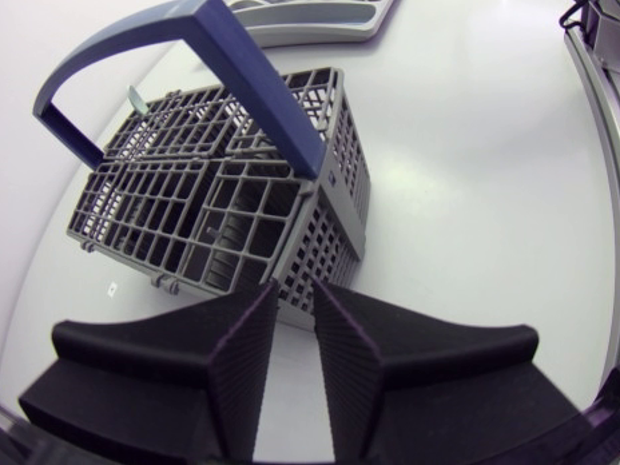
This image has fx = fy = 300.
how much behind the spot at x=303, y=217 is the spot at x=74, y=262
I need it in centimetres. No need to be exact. 25
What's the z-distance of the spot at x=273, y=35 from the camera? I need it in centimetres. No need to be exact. 40
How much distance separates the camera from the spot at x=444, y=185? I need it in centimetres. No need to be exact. 24
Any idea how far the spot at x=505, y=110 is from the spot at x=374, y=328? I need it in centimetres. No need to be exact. 30
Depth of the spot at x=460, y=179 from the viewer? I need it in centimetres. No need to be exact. 24
